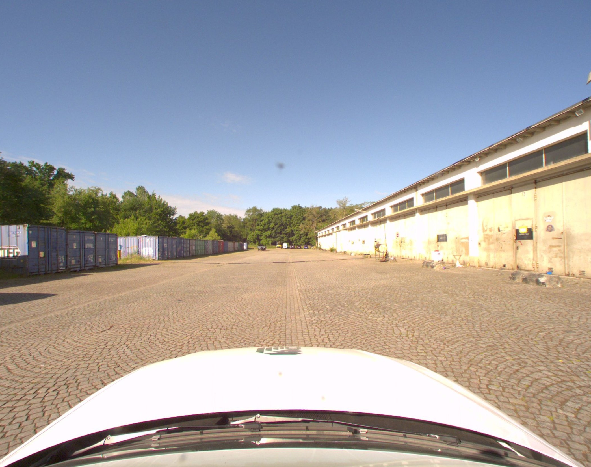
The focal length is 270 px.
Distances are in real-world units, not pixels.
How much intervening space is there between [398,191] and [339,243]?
26.9 metres

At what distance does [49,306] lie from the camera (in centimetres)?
713

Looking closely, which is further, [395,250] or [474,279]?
[395,250]

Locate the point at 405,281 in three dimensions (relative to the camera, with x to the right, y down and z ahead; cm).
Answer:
(406, 179, 1055)

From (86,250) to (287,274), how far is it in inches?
539

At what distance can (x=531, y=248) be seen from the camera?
11813 millimetres

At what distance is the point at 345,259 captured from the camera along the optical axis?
25886mm

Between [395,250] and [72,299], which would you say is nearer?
[72,299]

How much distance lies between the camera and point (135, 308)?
650 centimetres

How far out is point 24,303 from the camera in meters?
7.28

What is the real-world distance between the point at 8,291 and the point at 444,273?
1741 centimetres

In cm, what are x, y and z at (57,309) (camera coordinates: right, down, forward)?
(-625, 197, 666)

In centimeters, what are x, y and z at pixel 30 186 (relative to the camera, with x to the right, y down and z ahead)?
(-3549, -614, 3418)

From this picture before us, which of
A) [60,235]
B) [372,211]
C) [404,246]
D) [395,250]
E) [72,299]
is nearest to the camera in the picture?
[72,299]

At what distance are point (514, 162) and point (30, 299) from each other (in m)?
19.0

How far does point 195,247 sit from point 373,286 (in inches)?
1381

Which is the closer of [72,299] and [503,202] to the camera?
[72,299]

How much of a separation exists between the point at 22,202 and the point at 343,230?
142ft

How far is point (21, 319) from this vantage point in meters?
5.64

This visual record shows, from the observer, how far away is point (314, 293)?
343 inches

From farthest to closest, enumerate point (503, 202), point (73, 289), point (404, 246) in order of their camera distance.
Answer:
point (404, 246) > point (503, 202) > point (73, 289)

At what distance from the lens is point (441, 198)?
18.3 metres

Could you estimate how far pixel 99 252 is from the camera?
18.4 metres
